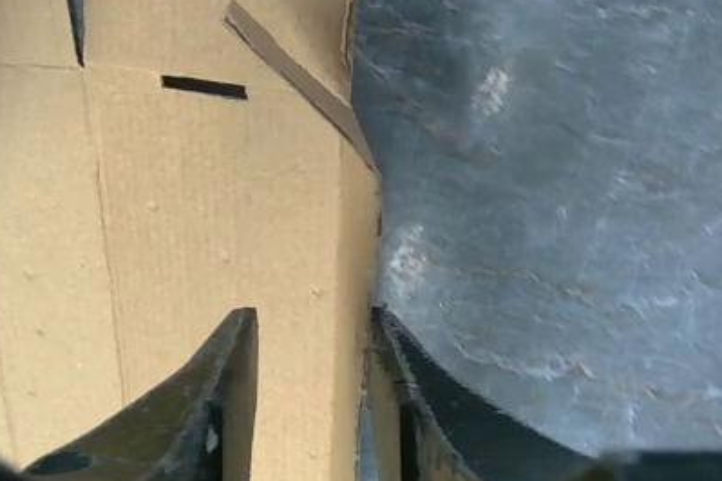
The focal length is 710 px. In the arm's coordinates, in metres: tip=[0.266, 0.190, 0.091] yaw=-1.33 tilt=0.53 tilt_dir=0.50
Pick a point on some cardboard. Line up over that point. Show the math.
Cardboard: at (11, 228)
Where the gripper would land: (346, 216)
Error right in the image ≈ -0.113 m
Error up in the image ≈ -0.011 m
Image right, in the arm's axes = (cos(yaw), sin(yaw)) = (cos(-1.33), sin(-1.33)) = (0.238, -0.971)
Image up, in the arm's axes = (-sin(yaw), cos(yaw)) = (0.971, 0.238)
Move = error right · image right + error up · image up = -0.113 · (0.238, -0.971) + (-0.011) · (0.971, 0.238) = (-0.038, 0.107) m
Goal = tip + move = (0.266, 0.190) + (-0.038, 0.107) = (0.228, 0.297) m
Length of the move = √((-0.038)² + 0.107²) = 0.114 m
Lined up before the move (within 0.02 m)? 0.114 ≥ 0.02, so no
